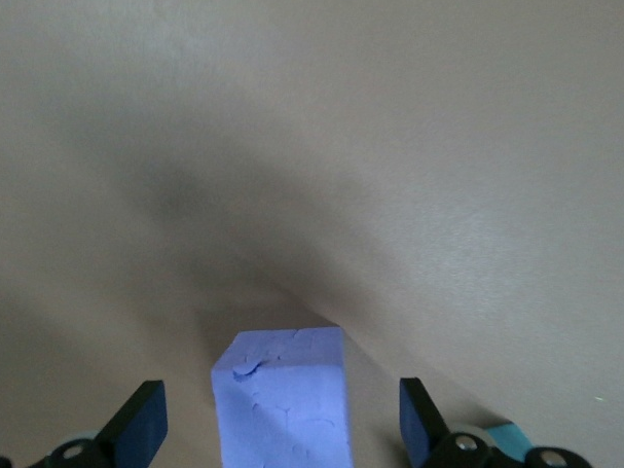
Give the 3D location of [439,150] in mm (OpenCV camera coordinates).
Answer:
(71, -46, 221)

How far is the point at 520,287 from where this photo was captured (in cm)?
22.4

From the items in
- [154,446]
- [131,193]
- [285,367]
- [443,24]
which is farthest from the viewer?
[131,193]

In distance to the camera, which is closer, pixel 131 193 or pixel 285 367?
pixel 285 367

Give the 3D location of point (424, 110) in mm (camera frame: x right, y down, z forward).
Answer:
(62, -68, 220)

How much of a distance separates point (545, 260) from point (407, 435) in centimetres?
14.1

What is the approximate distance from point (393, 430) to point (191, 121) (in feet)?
0.713

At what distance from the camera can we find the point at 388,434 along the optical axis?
0.773 ft

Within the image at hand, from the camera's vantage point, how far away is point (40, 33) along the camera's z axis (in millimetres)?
233

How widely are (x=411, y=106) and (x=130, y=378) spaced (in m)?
0.234

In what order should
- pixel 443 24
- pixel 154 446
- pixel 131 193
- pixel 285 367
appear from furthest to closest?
pixel 131 193 → pixel 443 24 → pixel 285 367 → pixel 154 446

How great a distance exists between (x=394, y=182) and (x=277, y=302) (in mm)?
97

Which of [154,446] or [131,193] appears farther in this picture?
[131,193]

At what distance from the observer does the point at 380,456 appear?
0.777ft

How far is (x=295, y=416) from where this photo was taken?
0.543 ft

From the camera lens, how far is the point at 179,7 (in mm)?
226

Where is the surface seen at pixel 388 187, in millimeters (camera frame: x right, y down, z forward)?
(43, -26, 225)

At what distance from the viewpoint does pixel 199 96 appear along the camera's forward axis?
0.750 feet

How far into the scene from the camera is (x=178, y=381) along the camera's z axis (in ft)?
0.796

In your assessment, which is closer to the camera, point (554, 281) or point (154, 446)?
point (154, 446)

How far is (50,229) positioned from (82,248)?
0.023 meters

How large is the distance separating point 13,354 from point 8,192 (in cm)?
10.3

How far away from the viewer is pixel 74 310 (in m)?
0.244
